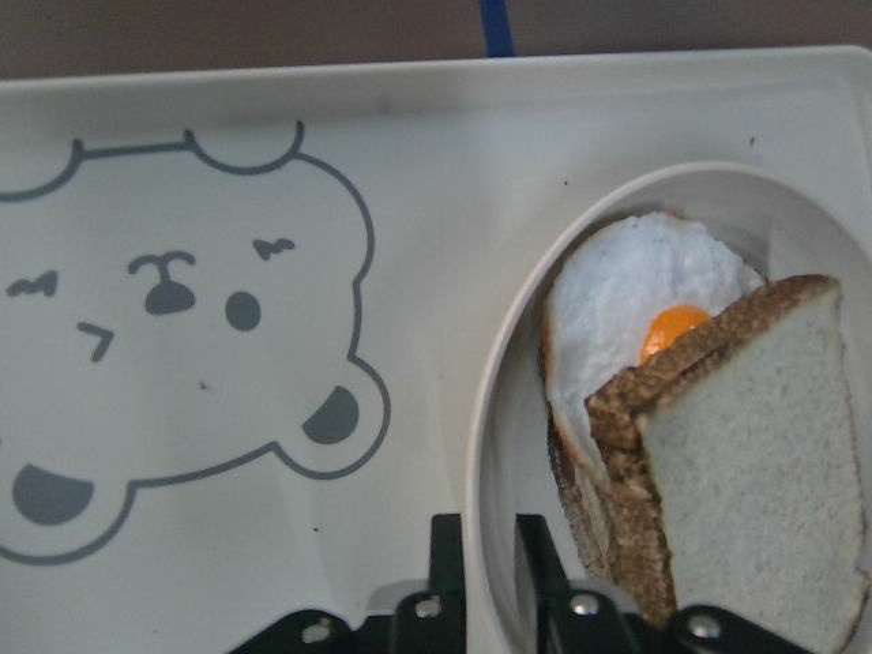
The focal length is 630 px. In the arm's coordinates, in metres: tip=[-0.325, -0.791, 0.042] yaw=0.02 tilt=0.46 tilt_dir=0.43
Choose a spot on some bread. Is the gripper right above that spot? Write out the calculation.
Bread: pixel (728, 504)
Spot straight below the gripper: (432, 525)
Offset right in the picture ≈ 0.071 m
Offset up in the picture ≈ 0.008 m
Picture right, in the arm's axes = (cos(yaw), sin(yaw)) = (cos(0.02), sin(0.02)) = (1.000, 0.020)
Picture up, in the arm's axes = (-sin(yaw), cos(yaw)) = (-0.020, 1.000)
Move = offset right × picture right + offset up × picture up = 0.071 × (1.000, 0.020) + 0.008 × (-0.020, 1.000) = (0.071, 0.009) m
Goal = tip + move = (-0.325, -0.791) + (0.071, 0.009) = (-0.254, -0.782) m
Length of the move = √(0.071² + 0.009²) = 0.072 m
Lined up (within 0.02 m)? 0.072 ≥ 0.02, so no
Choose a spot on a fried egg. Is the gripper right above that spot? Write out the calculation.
Fried egg: pixel (649, 278)
Spot straight below the gripper: (432, 525)
Offset right in the picture ≈ 0.060 m
Offset up in the picture ≈ 0.075 m
Picture right, in the arm's axes = (cos(yaw), sin(yaw)) = (cos(0.02), sin(0.02)) = (1.000, 0.020)
Picture up, in the arm's axes = (-sin(yaw), cos(yaw)) = (-0.020, 1.000)
Move = offset right × picture right + offset up × picture up = 0.060 × (1.000, 0.020) + 0.075 × (-0.020, 1.000) = (0.058, 0.076) m
Goal = tip + move = (-0.325, -0.791) + (0.058, 0.076) = (-0.267, -0.715) m
Length of the move = √(0.058² + 0.076²) = 0.096 m
Lined up (within 0.02 m)? 0.096 ≥ 0.02, so no
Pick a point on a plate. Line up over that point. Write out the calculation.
Plate: pixel (785, 235)
Spot straight below the gripper: (432, 525)
Offset right in the picture ≈ 0.143 m
Offset up in the picture ≈ 0.097 m
Picture right, in the arm's axes = (cos(yaw), sin(yaw)) = (cos(0.02), sin(0.02)) = (1.000, 0.020)
Picture up, in the arm's axes = (-sin(yaw), cos(yaw)) = (-0.020, 1.000)
Move = offset right × picture right + offset up × picture up = 0.143 × (1.000, 0.020) + 0.097 × (-0.020, 1.000) = (0.141, 0.100) m
Goal = tip + move = (-0.325, -0.791) + (0.141, 0.100) = (-0.184, -0.691) m
Length of the move = √(0.141² + 0.100²) = 0.173 m
Lined up already (within 0.02 m)? 0.173 ≥ 0.02, so no
